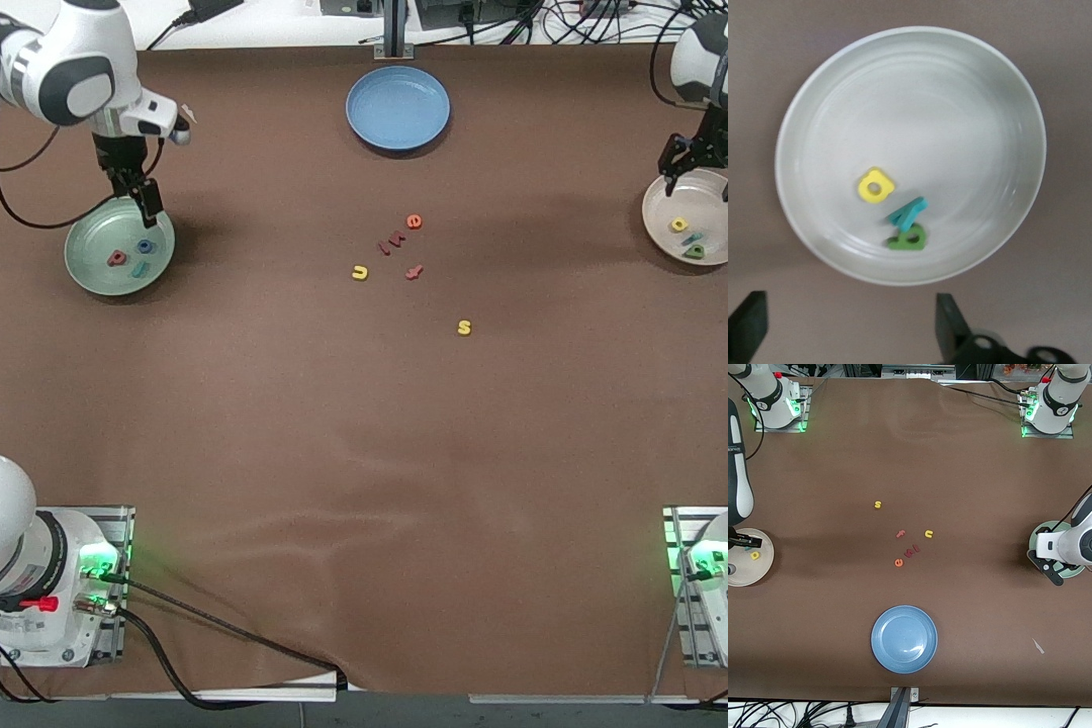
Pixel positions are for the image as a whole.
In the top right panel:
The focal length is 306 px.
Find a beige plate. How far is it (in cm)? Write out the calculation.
Position in the image: (990, 103)
Edges: (813, 253), (1007, 59)
Apparent size = √((1007 - 813)² + (253 - 59)²) = 274 px
Actual size ≈ 19.7 cm
Distance = focal length · actual size / apparent size = 306 · 19.7 / 274 = 22.0 cm
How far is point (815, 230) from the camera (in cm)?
24.6
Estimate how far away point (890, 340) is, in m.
0.324
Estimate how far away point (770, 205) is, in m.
0.254
